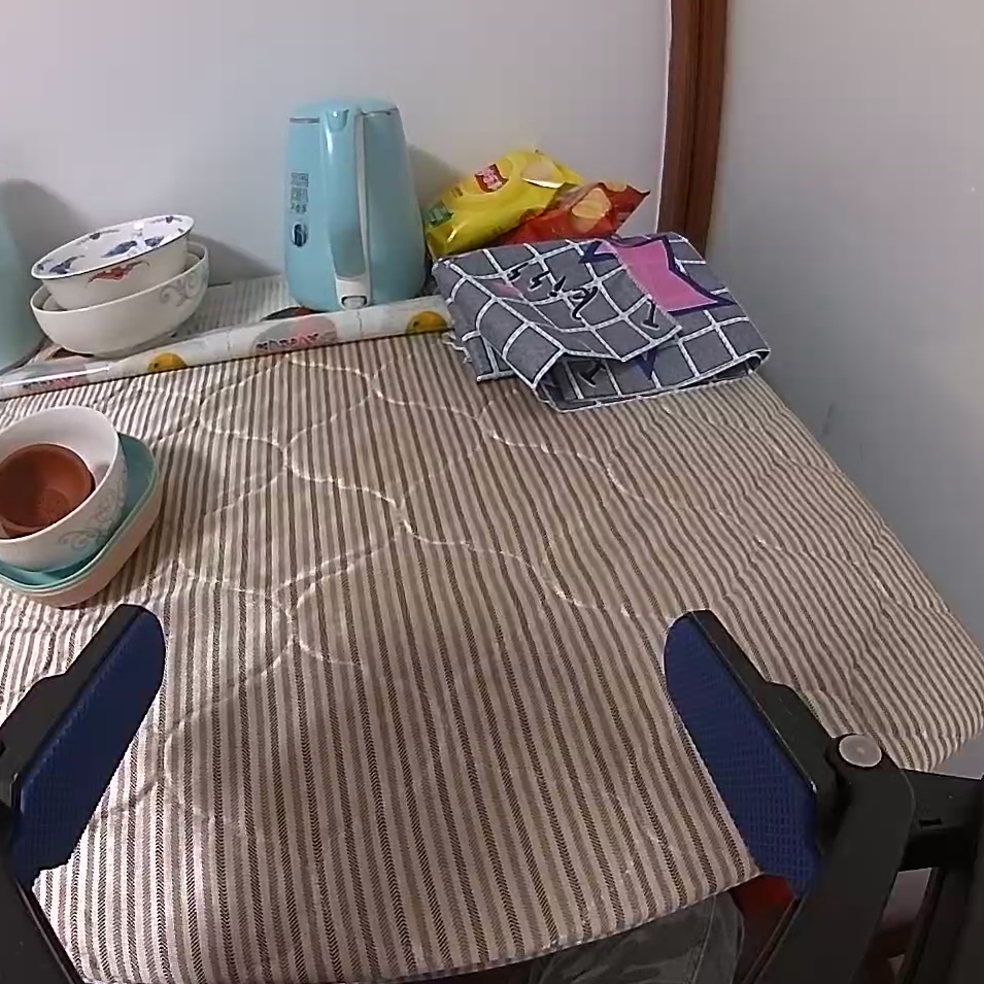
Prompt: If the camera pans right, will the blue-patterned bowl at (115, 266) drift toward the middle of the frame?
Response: no

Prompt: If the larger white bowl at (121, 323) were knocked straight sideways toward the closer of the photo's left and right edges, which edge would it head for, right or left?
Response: left

